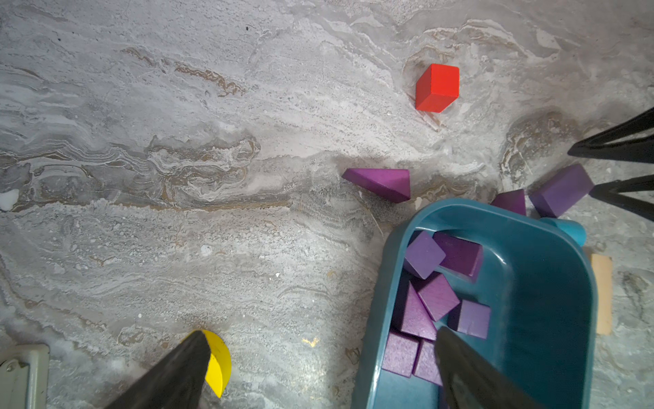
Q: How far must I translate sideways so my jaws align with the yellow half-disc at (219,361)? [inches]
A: left 3.2
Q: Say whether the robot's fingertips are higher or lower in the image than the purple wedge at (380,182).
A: lower
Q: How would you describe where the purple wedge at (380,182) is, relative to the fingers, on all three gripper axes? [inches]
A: right 2.1 / up 0.6 / forward 5.1
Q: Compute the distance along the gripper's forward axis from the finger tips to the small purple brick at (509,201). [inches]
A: 5.5
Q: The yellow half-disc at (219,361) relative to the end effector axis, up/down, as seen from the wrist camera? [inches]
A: down 3.9
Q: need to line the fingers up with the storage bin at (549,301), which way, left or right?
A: right
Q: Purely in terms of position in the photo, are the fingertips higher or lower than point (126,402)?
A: higher
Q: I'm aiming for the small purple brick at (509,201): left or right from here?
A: right
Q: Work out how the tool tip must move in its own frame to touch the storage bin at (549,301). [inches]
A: right 7.8 / down 2.7 / forward 3.2
